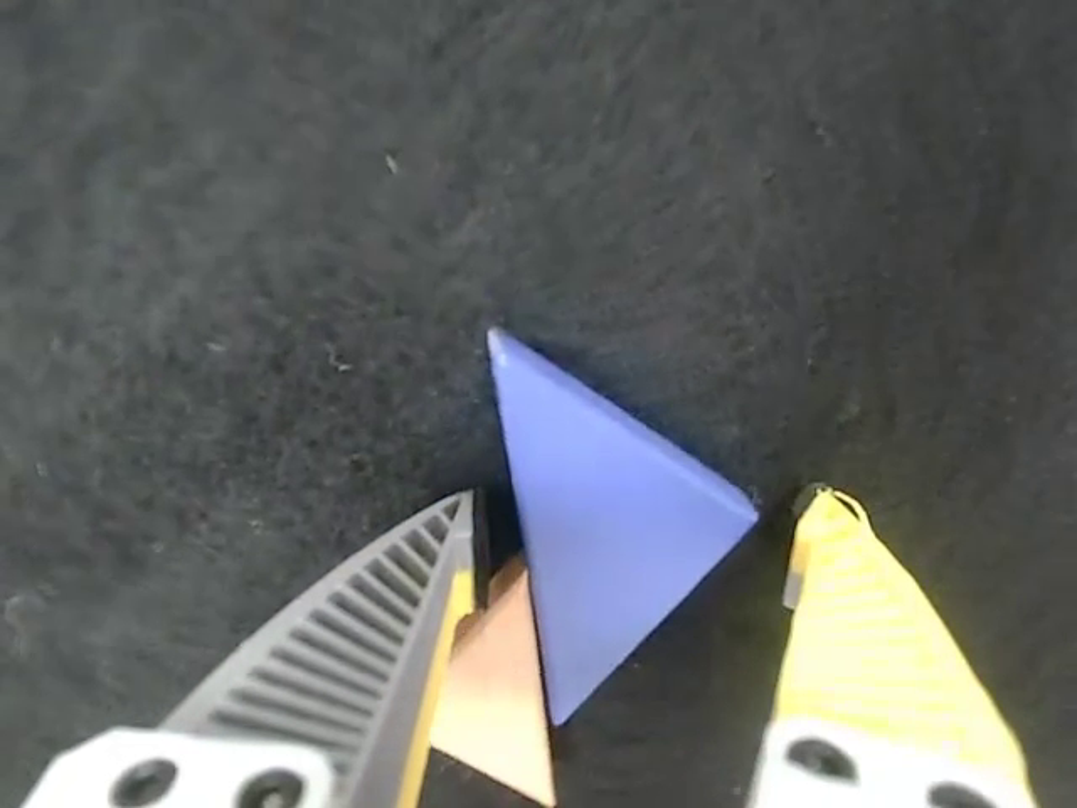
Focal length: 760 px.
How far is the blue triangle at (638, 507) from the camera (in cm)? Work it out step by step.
Actual span: about 3.1 cm
Opposite edges: (522, 527), (739, 490)
Span in the image = sqrt((739 - 522)^2 + (527 - 490)^2) = 220 px
Depth = focal length * actual span / span in the image = 760 * 3.1 / 220 = 10.7 cm
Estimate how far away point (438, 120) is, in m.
0.091
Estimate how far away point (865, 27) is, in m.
0.090
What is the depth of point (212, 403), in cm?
10.2
